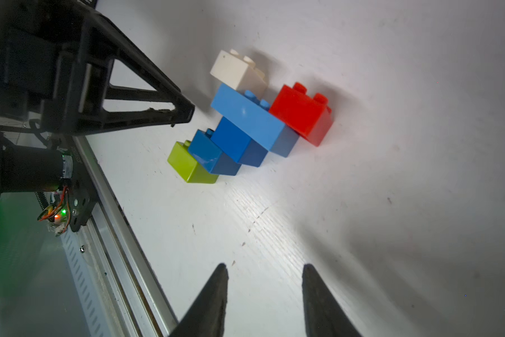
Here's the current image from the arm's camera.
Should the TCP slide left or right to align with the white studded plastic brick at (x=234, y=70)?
Easy: left.
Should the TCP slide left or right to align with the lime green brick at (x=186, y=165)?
Easy: left.
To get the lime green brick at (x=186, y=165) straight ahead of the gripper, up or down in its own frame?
Shift up.
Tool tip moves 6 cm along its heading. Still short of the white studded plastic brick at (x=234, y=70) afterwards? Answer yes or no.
Yes.
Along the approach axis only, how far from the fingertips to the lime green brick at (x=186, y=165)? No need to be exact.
About 8 cm.
